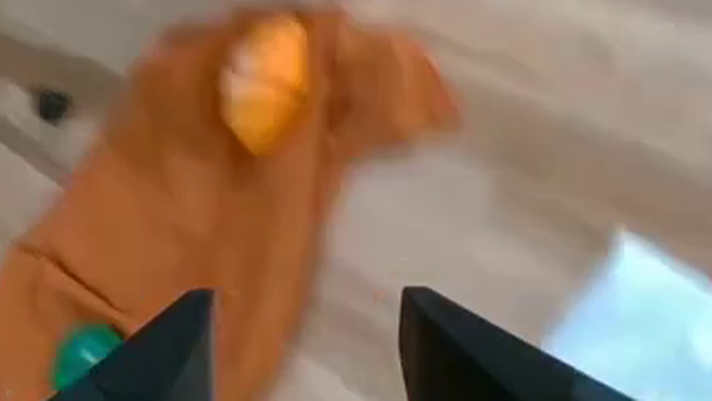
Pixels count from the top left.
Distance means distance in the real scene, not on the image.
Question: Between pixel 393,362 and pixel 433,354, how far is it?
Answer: Straight-line distance, pixel 433,354 to pixel 393,362: 10.1 inches.

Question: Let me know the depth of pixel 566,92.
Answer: The scene depth at pixel 566,92 is 13.2 inches.

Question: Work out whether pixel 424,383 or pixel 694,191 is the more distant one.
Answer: Between pixel 694,191 and pixel 424,383, the one that lies farther from the camera is pixel 694,191.

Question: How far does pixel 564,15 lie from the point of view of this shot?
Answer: The range from the camera to pixel 564,15 is 13.4 inches.

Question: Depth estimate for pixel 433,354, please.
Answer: The range from the camera to pixel 433,354 is 3.6 inches.

